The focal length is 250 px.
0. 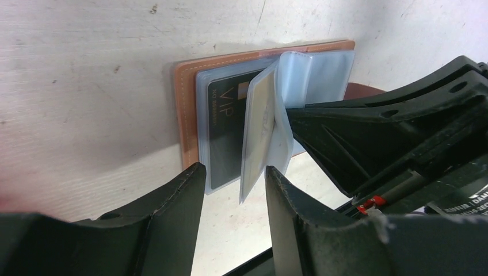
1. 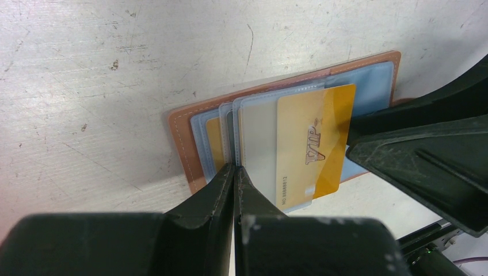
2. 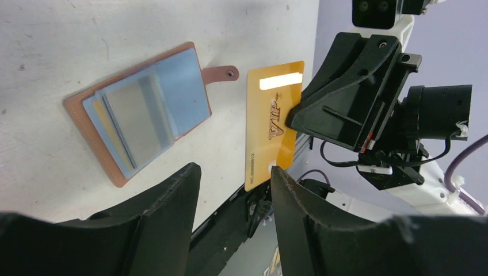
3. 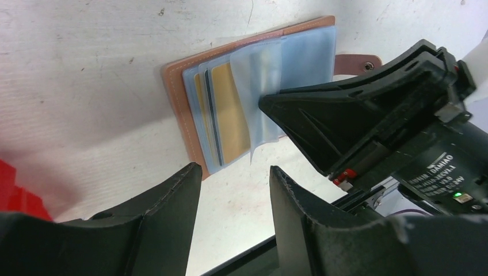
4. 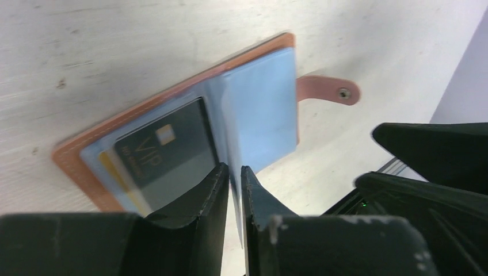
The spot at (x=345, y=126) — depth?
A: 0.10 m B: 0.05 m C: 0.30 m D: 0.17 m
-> C
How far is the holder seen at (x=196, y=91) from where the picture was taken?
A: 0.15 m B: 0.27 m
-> A
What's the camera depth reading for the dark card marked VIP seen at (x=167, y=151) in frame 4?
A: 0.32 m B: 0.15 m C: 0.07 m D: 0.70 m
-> B
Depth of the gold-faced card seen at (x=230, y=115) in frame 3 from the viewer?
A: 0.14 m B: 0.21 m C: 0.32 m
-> B
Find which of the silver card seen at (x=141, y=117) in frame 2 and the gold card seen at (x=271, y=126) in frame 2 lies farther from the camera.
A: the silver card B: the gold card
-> A
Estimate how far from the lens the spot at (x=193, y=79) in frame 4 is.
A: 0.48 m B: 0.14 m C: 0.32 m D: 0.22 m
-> B
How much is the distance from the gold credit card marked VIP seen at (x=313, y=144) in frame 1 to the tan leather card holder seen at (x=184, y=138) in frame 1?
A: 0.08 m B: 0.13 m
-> A
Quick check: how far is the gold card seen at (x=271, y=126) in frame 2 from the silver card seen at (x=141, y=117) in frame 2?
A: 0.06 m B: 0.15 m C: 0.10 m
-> B
